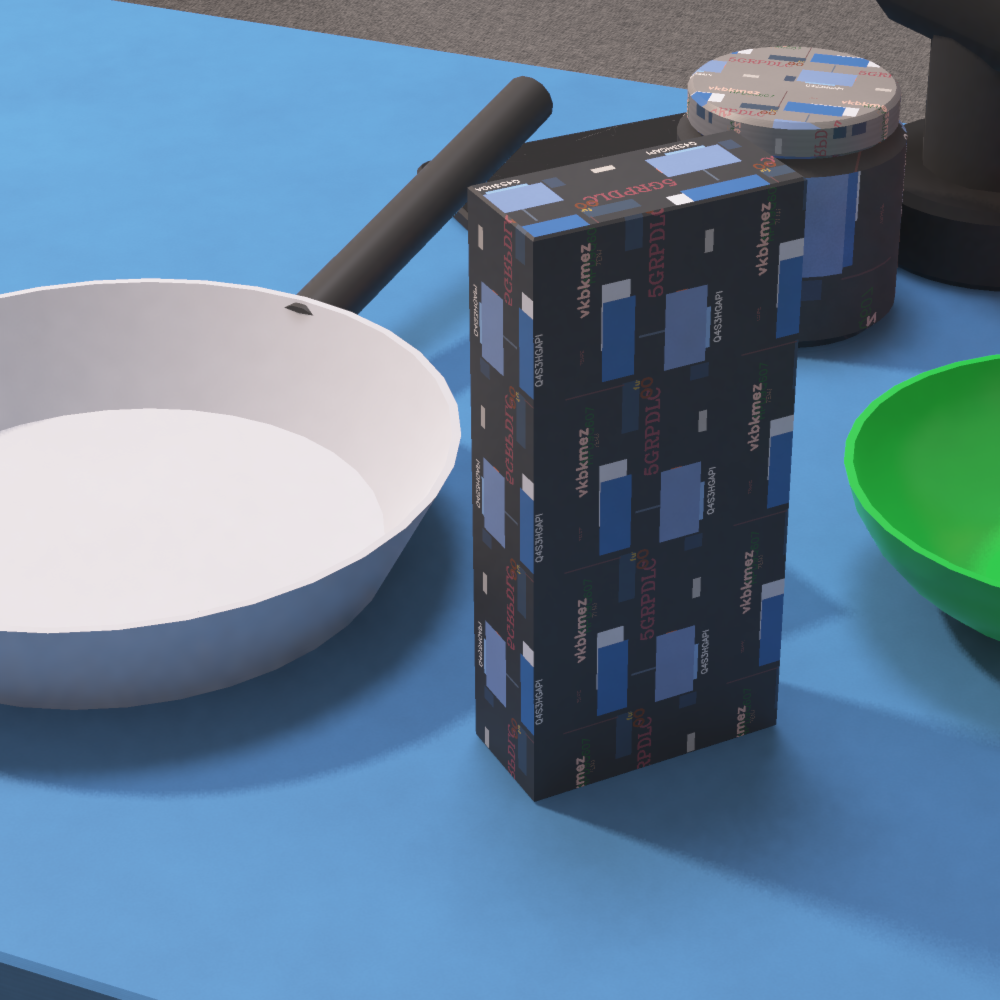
From the camera's point of view, which is nearer: the surface at (524, 787) or the surface at (119, 286)? The surface at (524, 787).
What depth does the camera see the box near (631, 454) at in metres? 0.733 metres.
Depth to the surface at (618, 521), please. Measure in metres. 0.742 metres.
How far off is the surface at (498, 423) from whoever took this picture in metres? 0.733 metres.
